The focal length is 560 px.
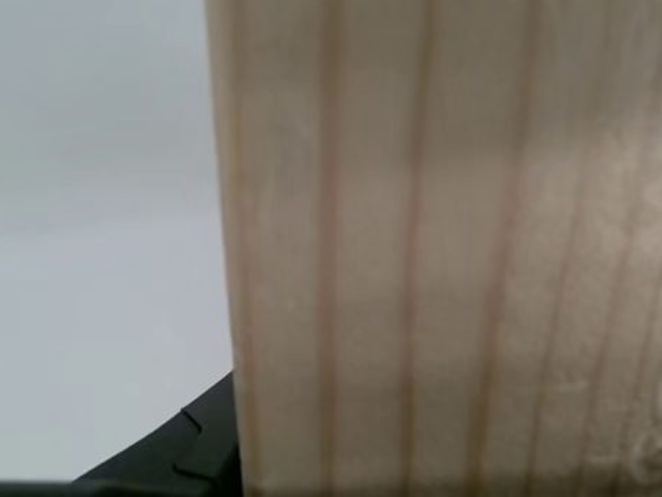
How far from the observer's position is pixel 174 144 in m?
0.380

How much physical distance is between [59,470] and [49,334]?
0.274 feet

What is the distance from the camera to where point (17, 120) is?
38.0 cm

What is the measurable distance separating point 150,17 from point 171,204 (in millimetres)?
138

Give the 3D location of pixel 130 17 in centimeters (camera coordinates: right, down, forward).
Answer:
(-14.1, -16.1, 39.8)

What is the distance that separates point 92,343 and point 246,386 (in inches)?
13.00

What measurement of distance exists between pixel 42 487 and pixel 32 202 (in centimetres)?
38.1

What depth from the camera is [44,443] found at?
337 mm

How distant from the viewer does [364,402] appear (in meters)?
0.057

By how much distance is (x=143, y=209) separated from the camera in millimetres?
369

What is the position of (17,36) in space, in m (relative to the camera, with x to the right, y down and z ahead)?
(-0.217, -0.147, 0.393)

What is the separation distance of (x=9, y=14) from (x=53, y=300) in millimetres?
206

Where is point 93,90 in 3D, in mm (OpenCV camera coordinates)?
(-162, -107, 386)

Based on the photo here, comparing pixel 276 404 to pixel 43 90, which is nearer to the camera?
pixel 276 404

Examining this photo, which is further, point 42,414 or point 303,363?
point 42,414

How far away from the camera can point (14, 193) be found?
1.211ft

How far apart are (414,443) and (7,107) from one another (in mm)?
412

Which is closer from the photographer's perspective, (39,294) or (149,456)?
(149,456)

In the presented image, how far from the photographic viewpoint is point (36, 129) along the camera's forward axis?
0.379 m

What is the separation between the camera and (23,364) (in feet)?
1.135

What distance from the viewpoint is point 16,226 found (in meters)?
0.364
